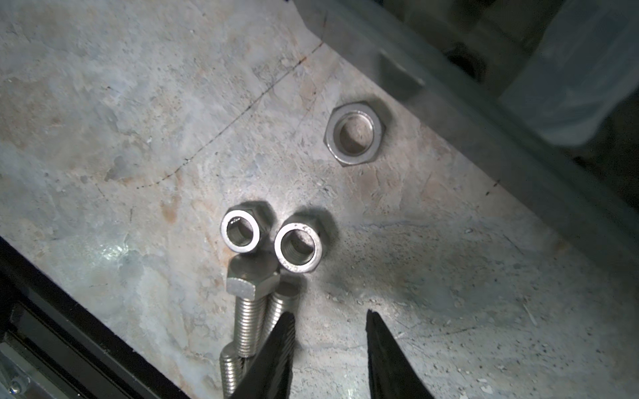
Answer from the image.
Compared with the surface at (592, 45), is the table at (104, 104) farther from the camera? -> Yes.
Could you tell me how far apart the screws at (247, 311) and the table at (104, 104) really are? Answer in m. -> 0.132 meters.
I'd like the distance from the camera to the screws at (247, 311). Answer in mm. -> 109 millimeters.
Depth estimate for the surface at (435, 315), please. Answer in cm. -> 11.1 centimeters.
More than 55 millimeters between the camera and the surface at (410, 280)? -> Yes.
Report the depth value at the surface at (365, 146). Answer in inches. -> 4.1 inches.
